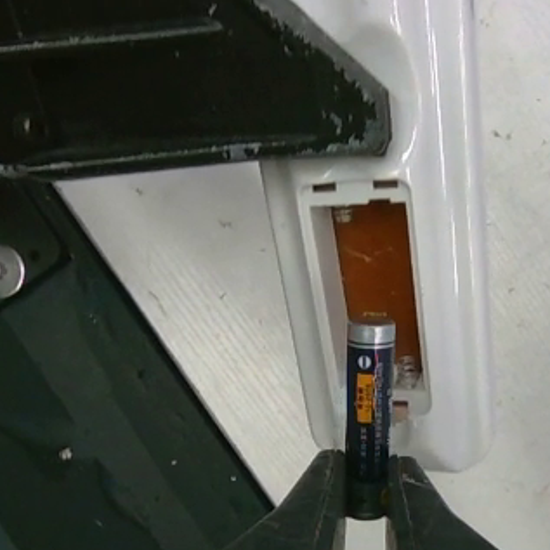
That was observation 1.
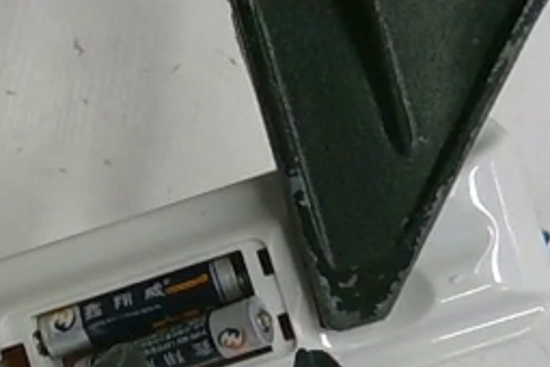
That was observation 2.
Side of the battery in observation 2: left.
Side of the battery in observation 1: right.
